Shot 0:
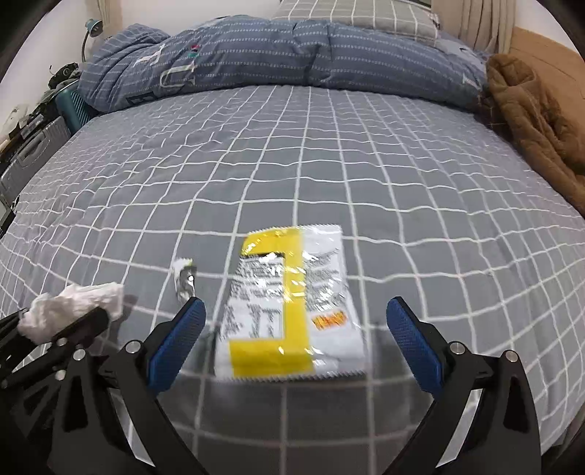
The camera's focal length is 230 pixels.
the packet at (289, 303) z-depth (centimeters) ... 13.6
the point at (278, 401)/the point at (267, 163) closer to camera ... point at (278, 401)
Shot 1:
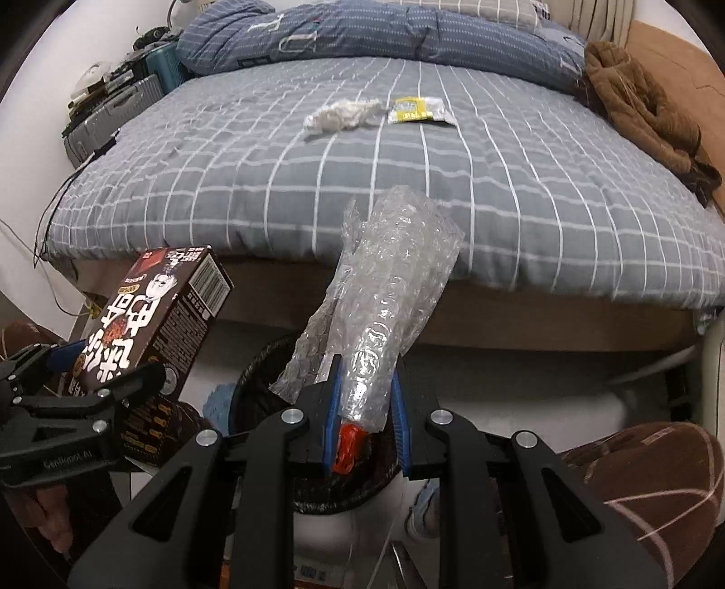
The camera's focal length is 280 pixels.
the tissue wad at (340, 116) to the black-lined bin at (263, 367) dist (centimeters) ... 38.4
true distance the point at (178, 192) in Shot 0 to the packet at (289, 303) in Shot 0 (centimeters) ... 17.5
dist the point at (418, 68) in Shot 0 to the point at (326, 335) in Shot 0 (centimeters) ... 72.1
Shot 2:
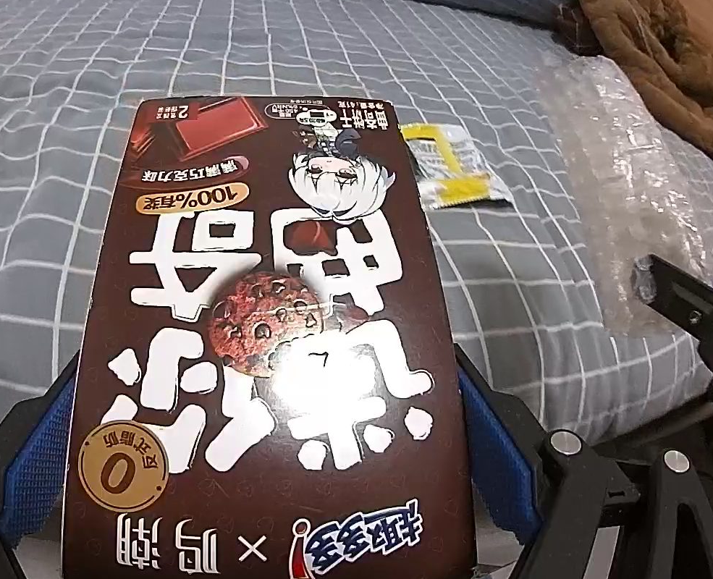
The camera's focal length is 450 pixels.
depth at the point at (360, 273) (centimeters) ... 11.2
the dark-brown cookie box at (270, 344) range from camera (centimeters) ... 9.9
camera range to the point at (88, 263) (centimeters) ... 22.1
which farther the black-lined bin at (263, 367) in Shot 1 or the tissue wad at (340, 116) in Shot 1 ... black-lined bin
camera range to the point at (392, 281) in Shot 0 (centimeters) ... 15.4
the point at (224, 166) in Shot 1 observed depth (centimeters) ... 25.8
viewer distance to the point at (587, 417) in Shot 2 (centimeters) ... 29.3
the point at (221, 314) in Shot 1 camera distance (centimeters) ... 44.6
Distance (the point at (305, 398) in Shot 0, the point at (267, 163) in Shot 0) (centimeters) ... 23.2
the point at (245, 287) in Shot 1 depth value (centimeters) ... 35.6
